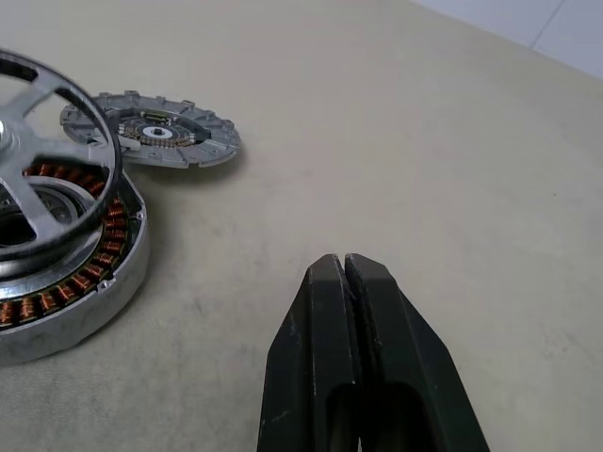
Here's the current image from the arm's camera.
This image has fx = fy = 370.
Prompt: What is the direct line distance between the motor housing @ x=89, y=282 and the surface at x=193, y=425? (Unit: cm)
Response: 6 cm

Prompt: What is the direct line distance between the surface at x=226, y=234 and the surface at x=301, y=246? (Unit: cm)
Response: 4 cm

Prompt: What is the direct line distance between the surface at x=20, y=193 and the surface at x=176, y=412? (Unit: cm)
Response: 9 cm

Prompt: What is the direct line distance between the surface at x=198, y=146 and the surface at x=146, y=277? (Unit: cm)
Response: 7 cm

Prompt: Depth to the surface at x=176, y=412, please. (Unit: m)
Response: 0.13 m

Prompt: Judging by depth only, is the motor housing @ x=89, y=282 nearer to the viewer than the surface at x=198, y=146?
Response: yes

